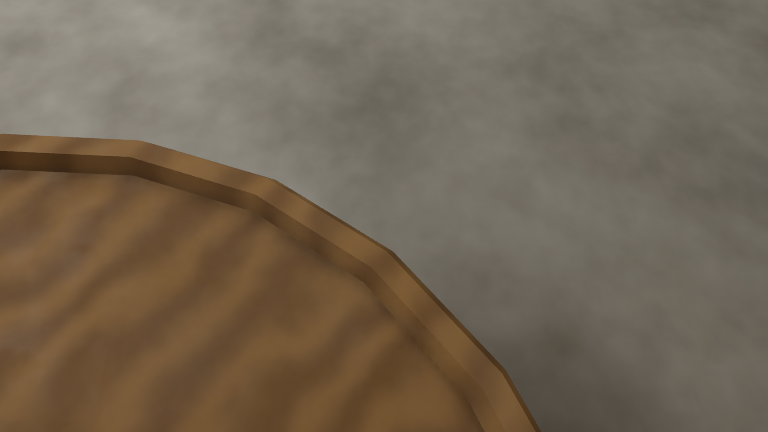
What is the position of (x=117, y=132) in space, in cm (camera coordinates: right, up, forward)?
(-34.5, 10.8, 55.8)

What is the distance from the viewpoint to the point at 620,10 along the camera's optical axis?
71.8 cm

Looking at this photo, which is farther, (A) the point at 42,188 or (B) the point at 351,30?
(B) the point at 351,30

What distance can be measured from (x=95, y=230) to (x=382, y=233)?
0.314m

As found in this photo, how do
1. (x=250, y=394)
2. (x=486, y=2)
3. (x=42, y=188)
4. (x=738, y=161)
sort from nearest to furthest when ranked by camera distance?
(x=250, y=394) < (x=42, y=188) < (x=738, y=161) < (x=486, y=2)

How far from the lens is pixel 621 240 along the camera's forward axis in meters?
0.518

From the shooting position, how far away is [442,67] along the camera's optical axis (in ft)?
2.095

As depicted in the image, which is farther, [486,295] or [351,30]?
[351,30]

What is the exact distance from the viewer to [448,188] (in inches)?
21.30

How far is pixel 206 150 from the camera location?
0.552 meters

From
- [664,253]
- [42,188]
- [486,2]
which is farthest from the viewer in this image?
[486,2]

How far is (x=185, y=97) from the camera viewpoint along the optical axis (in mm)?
590

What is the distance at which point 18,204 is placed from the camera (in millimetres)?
241

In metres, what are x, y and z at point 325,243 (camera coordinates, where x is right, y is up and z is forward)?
(-0.031, -0.015, 0.230)

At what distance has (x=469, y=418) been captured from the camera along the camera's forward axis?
0.200 metres

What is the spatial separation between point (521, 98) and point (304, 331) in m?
0.518

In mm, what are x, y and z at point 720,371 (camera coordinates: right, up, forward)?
(352, -162, 451)

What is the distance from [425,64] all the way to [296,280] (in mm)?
499

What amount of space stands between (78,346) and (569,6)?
0.797m

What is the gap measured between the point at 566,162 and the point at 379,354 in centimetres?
45.2

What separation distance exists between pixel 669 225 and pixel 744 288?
102 mm

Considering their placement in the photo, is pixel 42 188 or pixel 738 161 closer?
pixel 42 188

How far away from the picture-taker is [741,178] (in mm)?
568
